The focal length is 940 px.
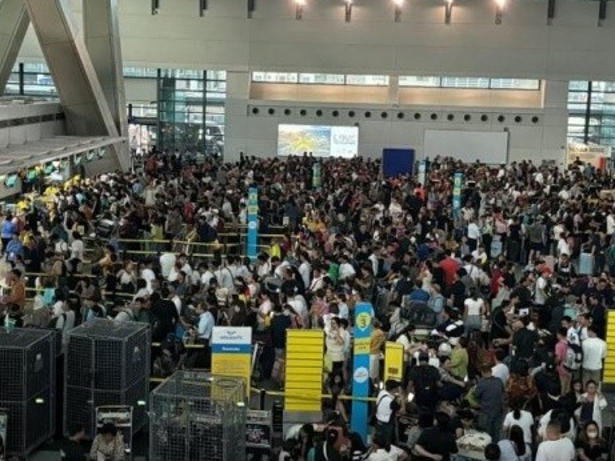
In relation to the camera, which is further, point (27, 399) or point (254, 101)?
point (254, 101)

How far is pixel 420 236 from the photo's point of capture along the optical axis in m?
19.7

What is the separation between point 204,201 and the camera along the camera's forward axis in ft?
74.9

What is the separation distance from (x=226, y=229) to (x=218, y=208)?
1.63 meters

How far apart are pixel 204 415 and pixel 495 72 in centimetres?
3005

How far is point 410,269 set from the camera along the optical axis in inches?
648

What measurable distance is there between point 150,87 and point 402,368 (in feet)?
94.0

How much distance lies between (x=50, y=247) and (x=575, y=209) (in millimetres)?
12609

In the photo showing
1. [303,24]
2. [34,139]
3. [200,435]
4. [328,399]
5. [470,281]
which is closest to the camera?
[200,435]

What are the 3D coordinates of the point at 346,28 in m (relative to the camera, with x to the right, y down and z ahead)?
(1.49, -7.85, 36.51)

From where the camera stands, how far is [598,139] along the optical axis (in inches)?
1506

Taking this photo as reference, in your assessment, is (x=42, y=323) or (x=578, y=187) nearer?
(x=42, y=323)

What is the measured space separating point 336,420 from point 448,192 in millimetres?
17616

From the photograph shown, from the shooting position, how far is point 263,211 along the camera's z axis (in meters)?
22.6

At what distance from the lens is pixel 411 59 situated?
36677 millimetres

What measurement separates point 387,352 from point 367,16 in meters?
26.9

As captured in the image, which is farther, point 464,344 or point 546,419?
point 464,344

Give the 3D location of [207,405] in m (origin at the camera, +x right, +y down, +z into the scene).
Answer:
(-0.94, 1.63, 8.81)

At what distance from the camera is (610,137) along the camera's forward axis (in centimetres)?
3825

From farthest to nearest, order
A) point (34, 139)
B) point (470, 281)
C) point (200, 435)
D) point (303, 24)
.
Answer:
point (303, 24)
point (34, 139)
point (470, 281)
point (200, 435)

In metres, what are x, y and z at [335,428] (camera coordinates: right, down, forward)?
(0.26, 1.85, 8.92)

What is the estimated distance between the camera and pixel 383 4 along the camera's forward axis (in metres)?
36.2

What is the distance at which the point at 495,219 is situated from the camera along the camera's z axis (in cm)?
2125
